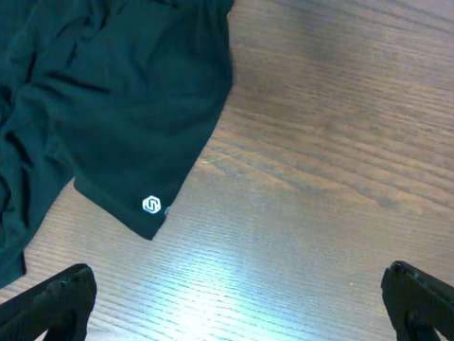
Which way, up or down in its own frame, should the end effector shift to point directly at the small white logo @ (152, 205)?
down
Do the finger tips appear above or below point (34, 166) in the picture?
below
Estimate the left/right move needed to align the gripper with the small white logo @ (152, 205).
left by 8.9cm
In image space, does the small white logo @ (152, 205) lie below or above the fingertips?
above
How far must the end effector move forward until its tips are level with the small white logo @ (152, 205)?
19.5cm
